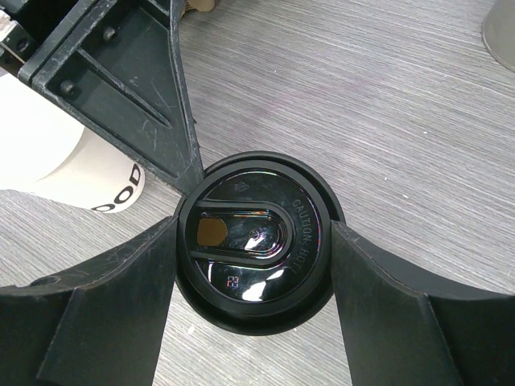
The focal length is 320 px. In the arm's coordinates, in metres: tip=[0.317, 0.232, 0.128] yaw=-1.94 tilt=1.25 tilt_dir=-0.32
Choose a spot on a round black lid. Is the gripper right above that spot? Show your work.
Round black lid: at (253, 242)
Going straight down, the gripper lands at: (252, 230)
Error right in the image ≈ 0.002 m
Error up in the image ≈ -0.007 m
Image right, in the arm's axes = (cos(yaw), sin(yaw)) = (cos(-1.94), sin(-1.94)) = (-0.361, -0.933)
Image up, in the arm's axes = (-sin(yaw), cos(yaw)) = (0.933, -0.361)
Move = error right · image right + error up · image up = 0.002 · (-0.361, -0.933) + (-0.007) · (0.933, -0.361) = (-0.007, 0.001) m
Goal = tip + move = (0.317, 0.232) + (-0.007, 0.001) = (0.310, 0.233) m
Distance to move = √((-0.007)² + 0.001²) = 0.007 m
Lined up (within 0.02 m)? 0.007 < 0.02, so yes
